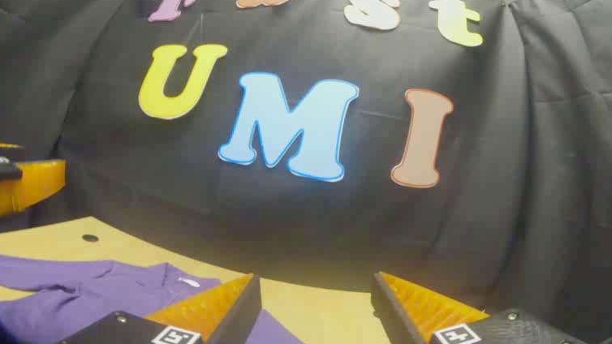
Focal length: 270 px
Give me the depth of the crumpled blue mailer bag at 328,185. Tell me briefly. I can't tell, because I don't see any crumpled blue mailer bag.
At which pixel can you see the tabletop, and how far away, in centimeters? 317,320, 48.3 centimetres
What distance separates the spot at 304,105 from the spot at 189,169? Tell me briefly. Estimated: 38.3 centimetres.
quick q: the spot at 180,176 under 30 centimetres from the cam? No.
